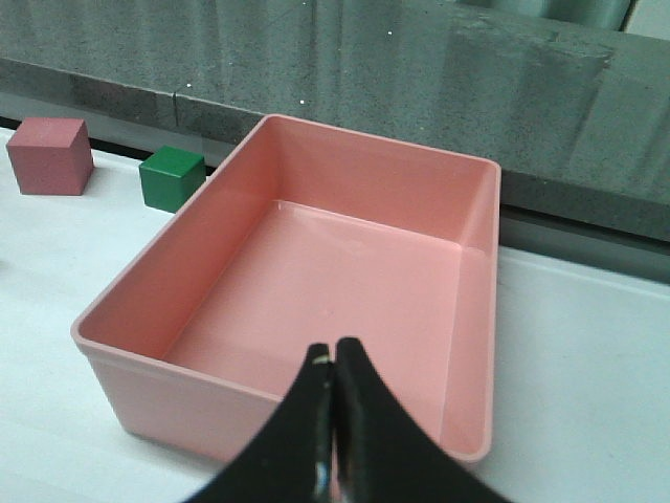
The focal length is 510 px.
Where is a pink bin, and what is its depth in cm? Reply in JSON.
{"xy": [327, 233], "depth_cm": 54.7}
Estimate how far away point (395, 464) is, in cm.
6.8
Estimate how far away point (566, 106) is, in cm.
66.5
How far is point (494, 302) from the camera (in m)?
0.355
